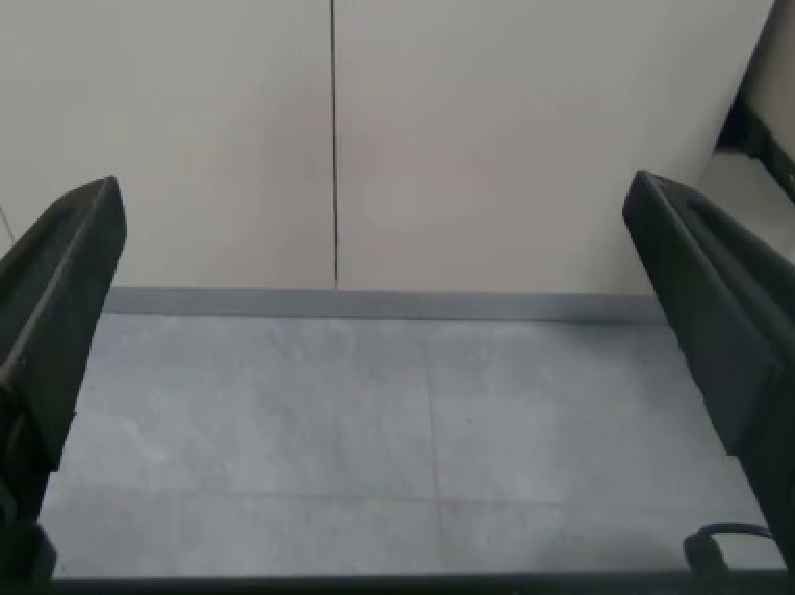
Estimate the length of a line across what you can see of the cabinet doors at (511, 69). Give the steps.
Actual span ≈ 40.7 cm
Endpoints: (336, 69), (744, 69)
Apparent span = 744 − 336 = 408 px
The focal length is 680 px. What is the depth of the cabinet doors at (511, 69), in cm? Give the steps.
Distance = focal length × actual span ÷ apparent span = 680 × 40.7 ÷ 408 = 67.8 cm
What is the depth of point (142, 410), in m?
0.905
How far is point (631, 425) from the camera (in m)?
0.867
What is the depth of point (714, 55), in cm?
66.1
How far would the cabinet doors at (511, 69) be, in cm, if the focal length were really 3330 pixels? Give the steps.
Distance = focal length × actual span ÷ apparent span = 3330 × 40.7 ÷ 408 = 332.2 cm
